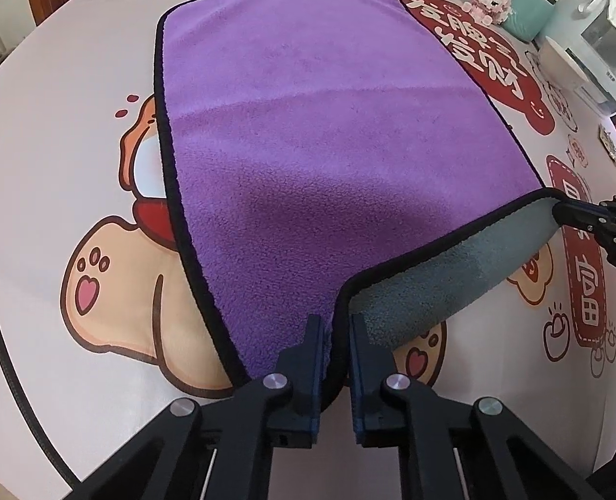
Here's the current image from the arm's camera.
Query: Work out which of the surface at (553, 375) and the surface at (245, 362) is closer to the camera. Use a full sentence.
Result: Of the two, the surface at (553, 375) and the surface at (245, 362), the one nearest the camera is the surface at (245, 362).
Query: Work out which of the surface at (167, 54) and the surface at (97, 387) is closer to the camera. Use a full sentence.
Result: Of the two, the surface at (167, 54) and the surface at (97, 387), the one nearest the camera is the surface at (97, 387).
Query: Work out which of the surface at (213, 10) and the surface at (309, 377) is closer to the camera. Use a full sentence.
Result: Of the two, the surface at (213, 10) and the surface at (309, 377), the one nearest the camera is the surface at (309, 377).
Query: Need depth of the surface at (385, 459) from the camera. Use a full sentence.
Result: Judging by eye, the surface at (385, 459) is 12.3 cm from the camera.
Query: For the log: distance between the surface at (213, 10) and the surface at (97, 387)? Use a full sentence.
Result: The surface at (213, 10) and the surface at (97, 387) are 29.5 cm apart.
